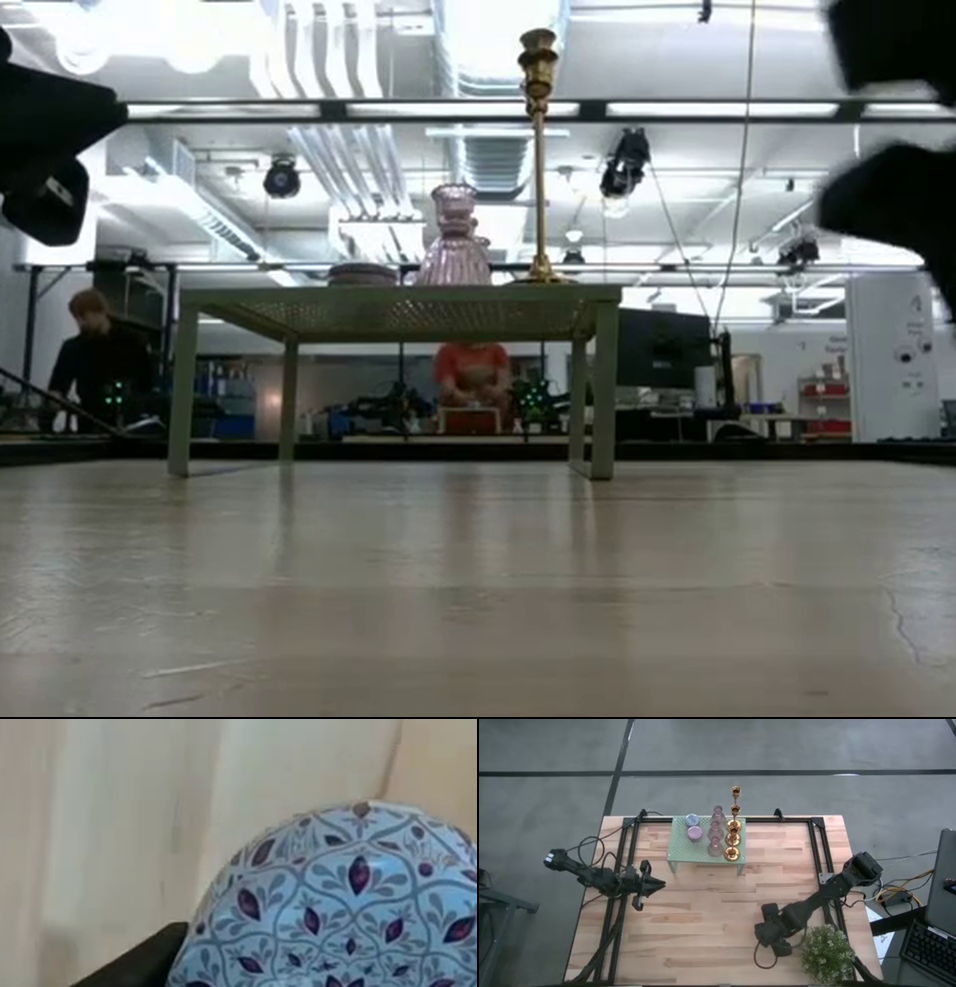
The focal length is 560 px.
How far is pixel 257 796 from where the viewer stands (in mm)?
149

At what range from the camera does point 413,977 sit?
3.06 inches

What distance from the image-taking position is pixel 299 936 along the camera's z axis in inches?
3.14

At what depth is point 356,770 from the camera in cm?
14.2

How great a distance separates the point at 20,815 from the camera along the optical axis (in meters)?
0.16

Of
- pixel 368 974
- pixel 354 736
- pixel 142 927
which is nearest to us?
pixel 368 974

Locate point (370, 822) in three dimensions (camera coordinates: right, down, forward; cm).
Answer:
(2.0, -0.5, 8.1)

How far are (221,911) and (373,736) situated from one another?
7.7cm

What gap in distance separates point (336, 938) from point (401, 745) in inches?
3.03

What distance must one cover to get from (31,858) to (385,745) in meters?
0.10

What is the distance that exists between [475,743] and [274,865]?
0.270 ft

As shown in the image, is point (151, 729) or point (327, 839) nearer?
point (327, 839)

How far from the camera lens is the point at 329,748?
142 millimetres

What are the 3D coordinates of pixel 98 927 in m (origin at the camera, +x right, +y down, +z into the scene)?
(-0.039, 0.022, 0.166)

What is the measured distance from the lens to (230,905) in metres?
0.08

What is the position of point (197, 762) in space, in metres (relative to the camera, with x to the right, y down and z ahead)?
(-0.010, -0.024, 0.149)

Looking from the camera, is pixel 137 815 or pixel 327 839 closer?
pixel 327 839

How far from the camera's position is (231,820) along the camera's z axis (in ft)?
0.50

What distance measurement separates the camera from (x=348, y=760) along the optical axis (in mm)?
142

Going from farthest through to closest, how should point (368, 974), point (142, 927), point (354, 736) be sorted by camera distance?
point (142, 927) > point (354, 736) > point (368, 974)

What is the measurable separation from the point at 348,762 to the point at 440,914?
74mm

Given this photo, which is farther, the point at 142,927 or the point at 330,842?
the point at 142,927
